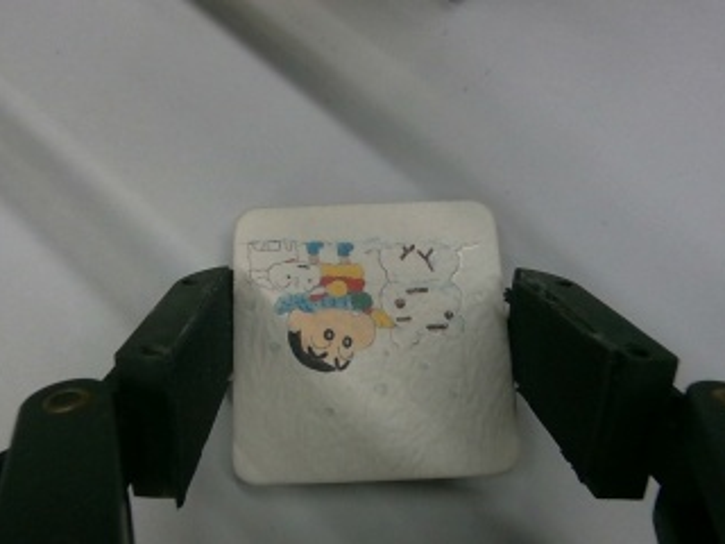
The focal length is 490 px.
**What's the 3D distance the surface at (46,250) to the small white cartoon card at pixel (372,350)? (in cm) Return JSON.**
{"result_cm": 8.1}

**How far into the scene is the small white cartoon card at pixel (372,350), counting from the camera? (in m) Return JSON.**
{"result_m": 0.089}

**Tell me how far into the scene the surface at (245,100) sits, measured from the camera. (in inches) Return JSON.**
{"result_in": 4.8}

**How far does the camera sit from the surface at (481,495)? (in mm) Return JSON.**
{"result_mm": 107}

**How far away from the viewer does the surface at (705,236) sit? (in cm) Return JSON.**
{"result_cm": 12.5}

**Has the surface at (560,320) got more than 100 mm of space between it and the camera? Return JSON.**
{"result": false}

